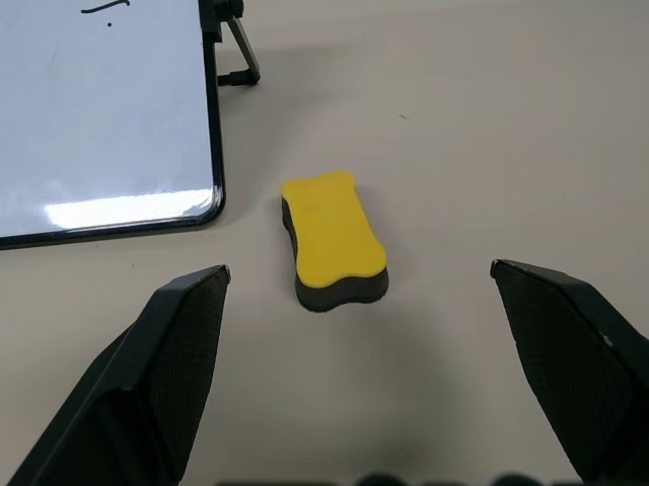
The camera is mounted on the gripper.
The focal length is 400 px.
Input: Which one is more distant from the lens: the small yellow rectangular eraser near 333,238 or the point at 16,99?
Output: point at 16,99
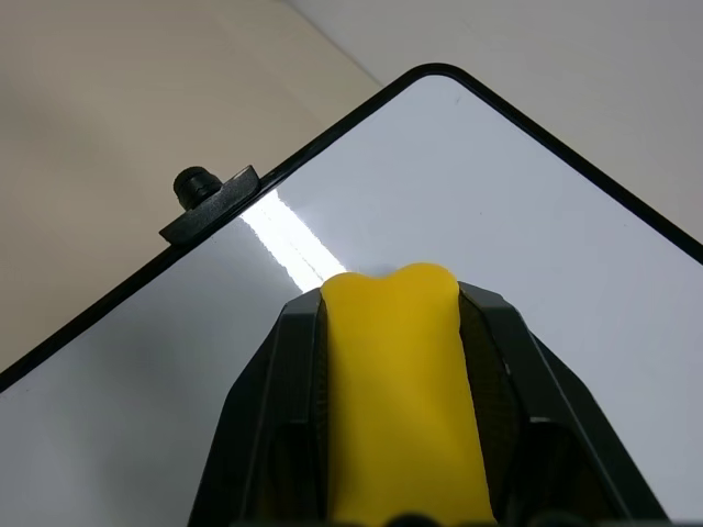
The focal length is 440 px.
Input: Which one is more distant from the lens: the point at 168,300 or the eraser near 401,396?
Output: point at 168,300
